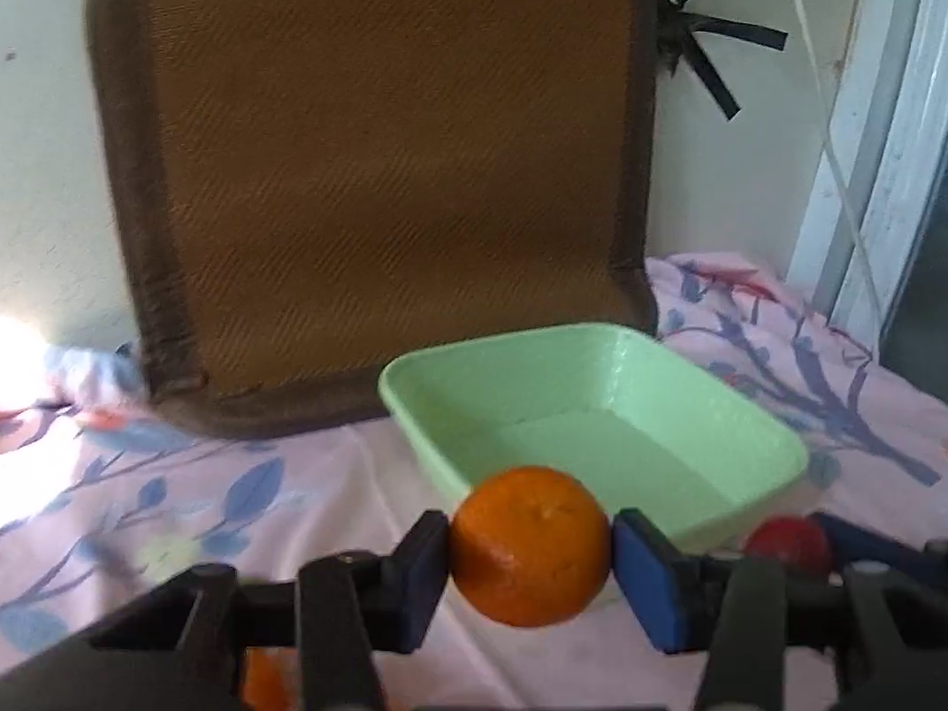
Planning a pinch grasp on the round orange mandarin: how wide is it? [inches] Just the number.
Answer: 1.4
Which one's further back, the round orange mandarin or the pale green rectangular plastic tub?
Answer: pale green rectangular plastic tub
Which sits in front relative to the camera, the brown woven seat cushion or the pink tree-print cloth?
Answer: pink tree-print cloth
